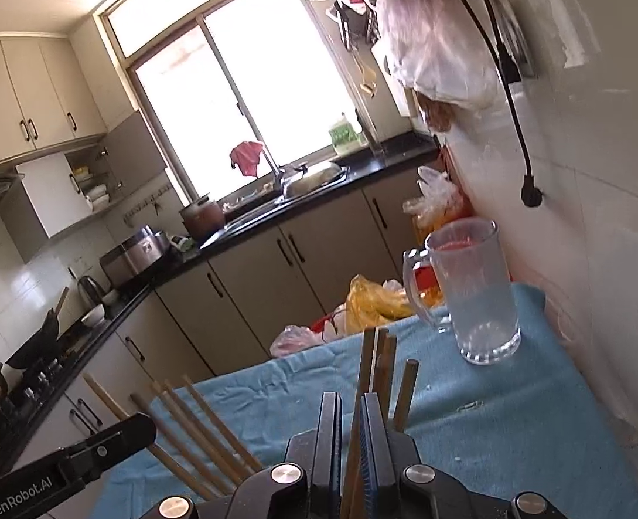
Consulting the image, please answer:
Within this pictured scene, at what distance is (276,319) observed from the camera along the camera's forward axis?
1.630m

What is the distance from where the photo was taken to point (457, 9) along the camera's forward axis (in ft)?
1.377

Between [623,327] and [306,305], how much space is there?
1.334m

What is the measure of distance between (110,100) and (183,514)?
7.962 feet

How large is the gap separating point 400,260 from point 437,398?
1.131 m

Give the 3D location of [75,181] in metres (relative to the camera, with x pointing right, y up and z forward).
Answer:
(-1.343, 0.477, 1.630)

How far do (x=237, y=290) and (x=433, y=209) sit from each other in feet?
3.034

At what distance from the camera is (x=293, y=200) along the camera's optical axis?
149.9 centimetres

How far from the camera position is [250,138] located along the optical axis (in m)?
1.954

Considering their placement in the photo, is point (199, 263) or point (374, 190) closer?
point (374, 190)

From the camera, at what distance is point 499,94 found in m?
0.448

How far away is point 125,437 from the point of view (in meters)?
0.147

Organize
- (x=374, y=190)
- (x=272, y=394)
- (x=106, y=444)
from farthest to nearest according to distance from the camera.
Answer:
(x=374, y=190), (x=272, y=394), (x=106, y=444)

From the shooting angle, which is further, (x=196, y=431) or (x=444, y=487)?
(x=196, y=431)

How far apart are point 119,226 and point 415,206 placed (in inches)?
74.48

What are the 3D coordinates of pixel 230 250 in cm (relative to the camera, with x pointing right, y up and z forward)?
(-38.0, 4.3, 152.3)

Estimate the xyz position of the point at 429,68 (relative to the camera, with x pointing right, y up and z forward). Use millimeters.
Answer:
(168, 311, 500)

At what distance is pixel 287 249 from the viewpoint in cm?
149.5

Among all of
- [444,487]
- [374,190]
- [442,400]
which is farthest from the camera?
[374,190]

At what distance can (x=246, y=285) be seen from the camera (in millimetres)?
1577

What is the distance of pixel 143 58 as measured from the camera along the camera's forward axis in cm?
181.2

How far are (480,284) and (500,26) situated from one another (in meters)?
0.348

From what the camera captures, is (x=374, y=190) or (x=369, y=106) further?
(x=369, y=106)
